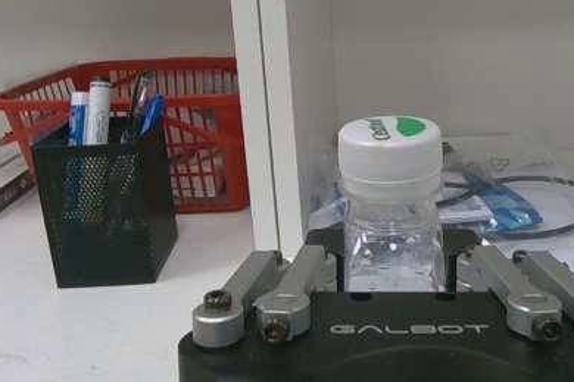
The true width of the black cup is 0.092 m.
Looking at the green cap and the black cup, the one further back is the black cup.
